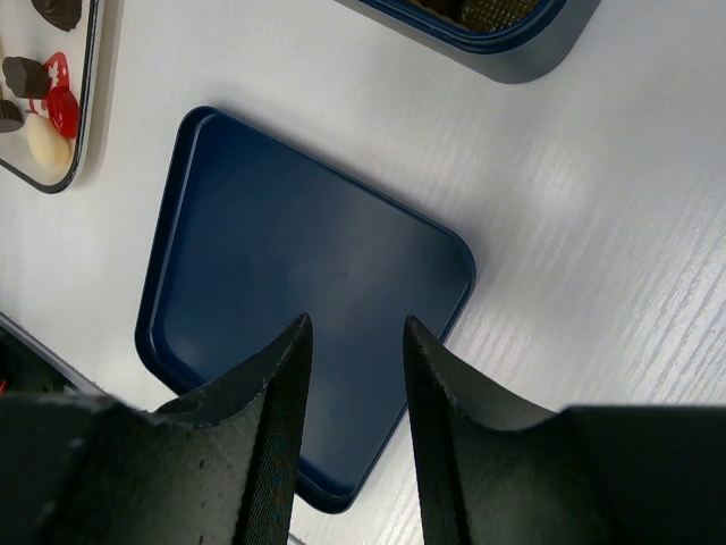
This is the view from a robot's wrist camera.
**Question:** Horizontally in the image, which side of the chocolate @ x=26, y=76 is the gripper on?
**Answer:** right

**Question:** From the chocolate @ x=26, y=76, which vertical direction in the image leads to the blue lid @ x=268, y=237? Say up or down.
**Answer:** down

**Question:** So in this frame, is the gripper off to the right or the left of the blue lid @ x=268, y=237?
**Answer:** right

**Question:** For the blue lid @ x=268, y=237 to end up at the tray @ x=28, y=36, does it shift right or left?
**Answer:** left

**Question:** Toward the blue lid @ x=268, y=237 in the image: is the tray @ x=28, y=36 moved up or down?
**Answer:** down

